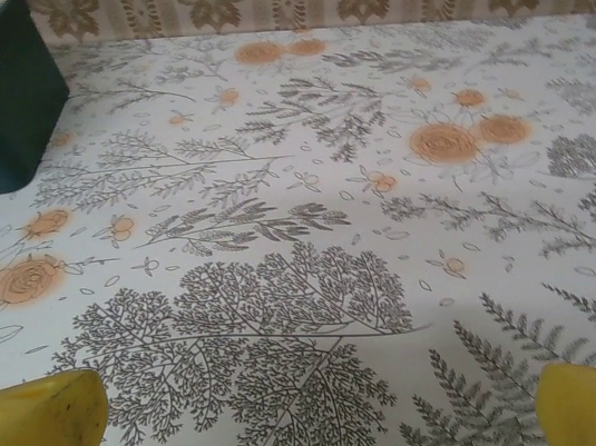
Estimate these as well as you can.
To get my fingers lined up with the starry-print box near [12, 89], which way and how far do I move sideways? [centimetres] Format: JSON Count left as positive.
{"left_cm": 18.3}
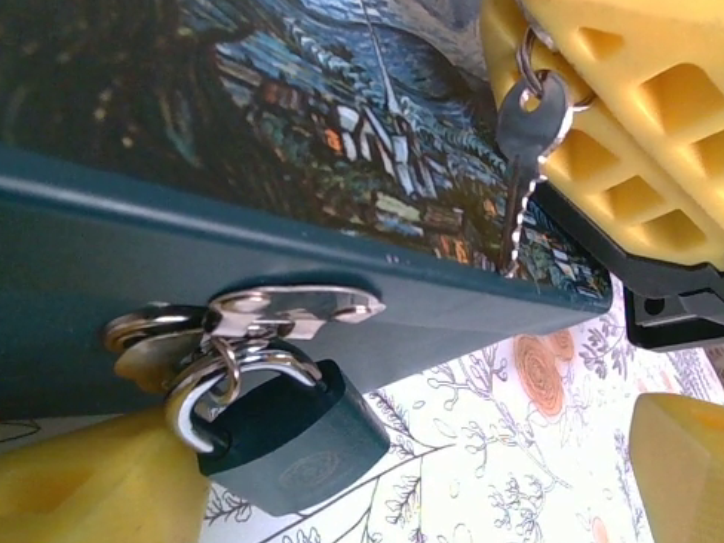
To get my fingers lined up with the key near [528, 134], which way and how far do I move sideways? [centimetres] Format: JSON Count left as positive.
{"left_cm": -1.6}
